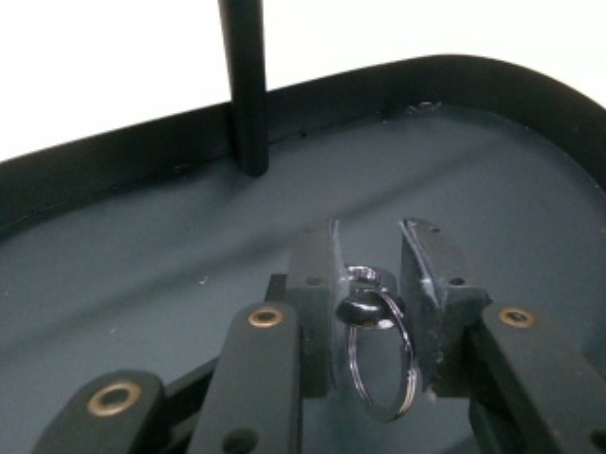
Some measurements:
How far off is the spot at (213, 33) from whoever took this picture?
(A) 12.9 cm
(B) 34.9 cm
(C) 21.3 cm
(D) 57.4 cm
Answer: (C) 21.3 cm
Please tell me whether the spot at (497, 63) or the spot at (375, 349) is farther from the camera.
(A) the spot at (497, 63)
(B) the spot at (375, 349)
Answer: (A) the spot at (497, 63)
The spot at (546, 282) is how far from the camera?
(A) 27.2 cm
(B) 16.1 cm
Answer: (B) 16.1 cm
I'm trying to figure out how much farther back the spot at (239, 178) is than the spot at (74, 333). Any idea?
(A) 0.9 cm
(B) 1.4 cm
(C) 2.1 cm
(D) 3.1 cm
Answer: (D) 3.1 cm
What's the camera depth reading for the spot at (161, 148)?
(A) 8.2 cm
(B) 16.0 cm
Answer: (B) 16.0 cm
